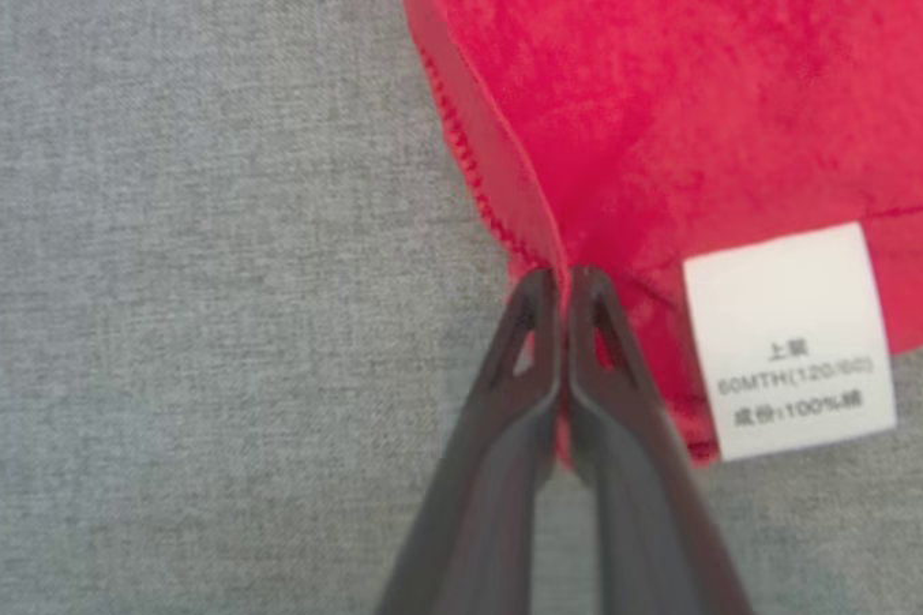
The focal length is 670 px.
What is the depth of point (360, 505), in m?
0.122
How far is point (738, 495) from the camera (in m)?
0.117
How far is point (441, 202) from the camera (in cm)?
12.2
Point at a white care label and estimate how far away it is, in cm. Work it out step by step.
Location: (780, 295)
Opposite edges: (770, 240), (813, 445)
Size in pixels = √((813 − 770)² + (445 − 240)²) = 209 px
True size ≈ 3.1 cm
Depth = focal length × true size ÷ size in pixels = 670 × 3.1 ÷ 209 = 9.9 cm
